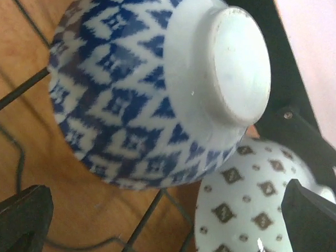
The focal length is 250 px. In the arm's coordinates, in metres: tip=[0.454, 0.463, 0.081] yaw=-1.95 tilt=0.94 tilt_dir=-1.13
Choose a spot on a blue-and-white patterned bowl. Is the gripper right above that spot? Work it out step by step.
Blue-and-white patterned bowl: pixel (148, 79)
Where the gripper would land: (126, 191)
Gap right in the picture ≈ -0.016 m, ignoring height (the point only appears right of the landing spot because of the viewpoint)
Gap up in the picture ≈ 0.042 m
Picture right, in the arm's axes = (cos(yaw), sin(yaw)) = (cos(-1.95), sin(-1.95)) = (-0.370, -0.929)
Picture up, in the arm's axes = (-sin(yaw), cos(yaw)) = (0.929, -0.370)
Move = gap right · picture right + gap up · picture up = -0.016 · (-0.370, -0.929) + 0.042 · (0.929, -0.370) = (0.045, -0.001) m
Target = tip + move = (0.454, 0.463) + (0.045, -0.001) = (0.499, 0.462) m
Length of the move = √(0.045² + (-0.001)²) = 0.045 m
Lined up (within 0.02 m)? 0.045 ≥ 0.02, so no
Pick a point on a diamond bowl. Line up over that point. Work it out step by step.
Diamond bowl: pixel (252, 215)
Where the gripper would land: (126, 191)
Gap right in the picture ≈ 0.068 m
Gap up in the picture ≈ -0.017 m
Picture right, in the arm's axes = (cos(yaw), sin(yaw)) = (cos(-1.95), sin(-1.95)) = (-0.370, -0.929)
Picture up, in the arm's axes = (-sin(yaw), cos(yaw)) = (0.929, -0.370)
Move = gap right · picture right + gap up · picture up = 0.068 · (-0.370, -0.929) + (-0.017) · (0.929, -0.370) = (-0.041, -0.057) m
Target = tip + move = (0.454, 0.463) + (-0.041, -0.057) = (0.413, 0.406) m
Length of the move = √((-0.041)² + (-0.057)²) = 0.070 m
Lined up before moving (within 0.02 m)? 0.070 ≥ 0.02, so no
